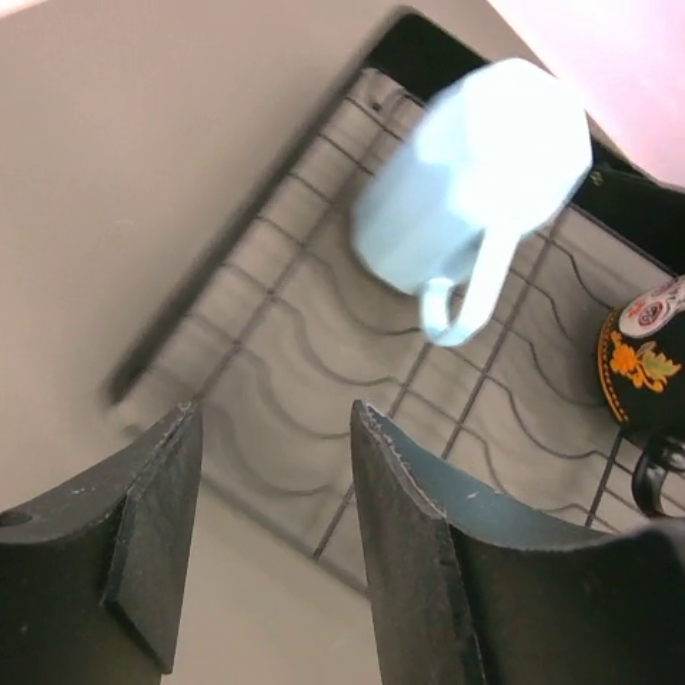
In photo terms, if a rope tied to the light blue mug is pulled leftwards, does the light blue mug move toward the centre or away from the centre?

toward the centre

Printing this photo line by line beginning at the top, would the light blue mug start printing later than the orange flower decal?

no

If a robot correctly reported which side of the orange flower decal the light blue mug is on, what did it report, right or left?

left

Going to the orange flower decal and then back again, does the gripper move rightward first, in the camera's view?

yes

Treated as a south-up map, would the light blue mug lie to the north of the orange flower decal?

no

